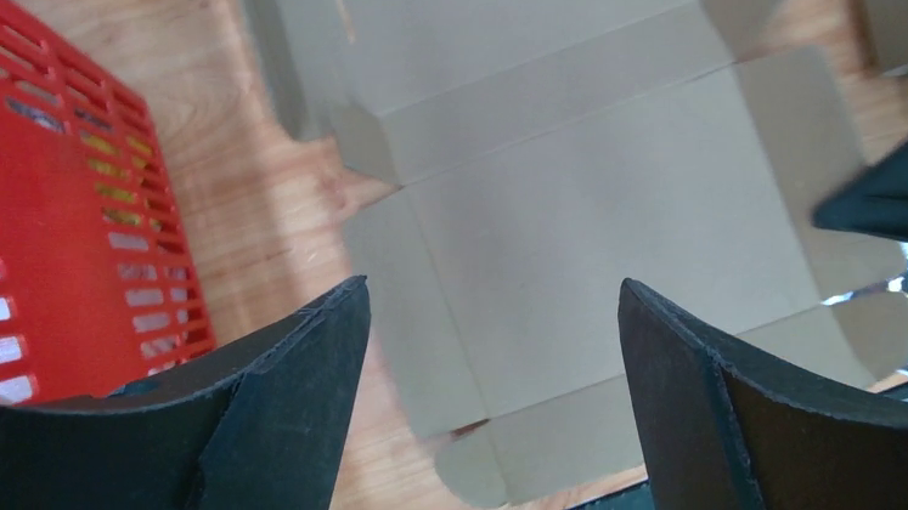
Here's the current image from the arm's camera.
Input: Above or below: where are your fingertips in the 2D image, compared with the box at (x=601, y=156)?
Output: below
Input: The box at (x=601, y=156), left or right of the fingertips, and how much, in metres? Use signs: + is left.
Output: -0.080
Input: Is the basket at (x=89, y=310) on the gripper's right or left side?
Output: left
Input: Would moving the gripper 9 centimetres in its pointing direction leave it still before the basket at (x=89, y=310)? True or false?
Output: false
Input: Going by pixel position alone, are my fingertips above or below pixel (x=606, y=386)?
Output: above
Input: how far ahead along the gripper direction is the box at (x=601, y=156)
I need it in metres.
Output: 0.218
